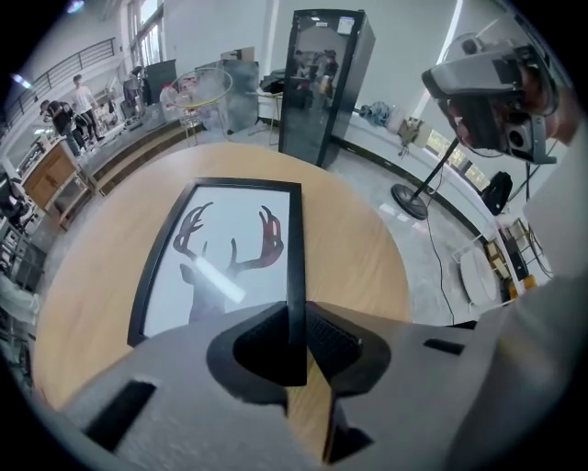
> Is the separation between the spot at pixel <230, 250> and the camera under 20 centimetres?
Yes
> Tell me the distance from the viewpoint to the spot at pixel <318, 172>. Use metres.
0.20 metres
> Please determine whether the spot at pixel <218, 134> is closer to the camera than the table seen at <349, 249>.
No
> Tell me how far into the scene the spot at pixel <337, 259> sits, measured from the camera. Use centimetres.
14 centimetres
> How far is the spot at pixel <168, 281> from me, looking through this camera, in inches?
4 inches
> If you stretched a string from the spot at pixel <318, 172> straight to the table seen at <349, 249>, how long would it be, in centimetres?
13 centimetres
